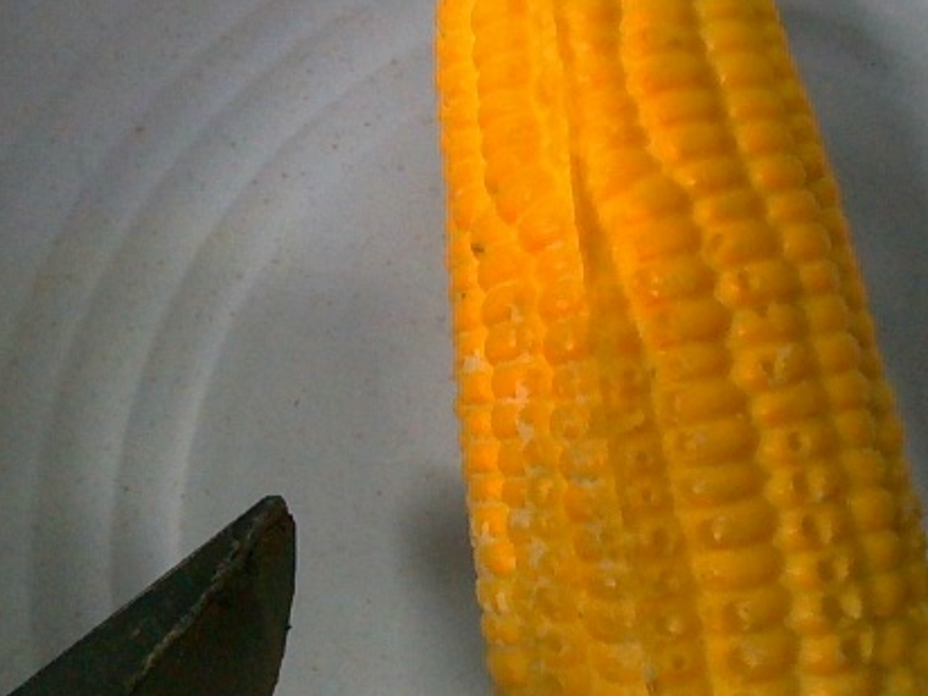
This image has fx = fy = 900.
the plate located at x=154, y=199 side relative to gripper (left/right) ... left
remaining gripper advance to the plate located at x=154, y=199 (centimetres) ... 3.0
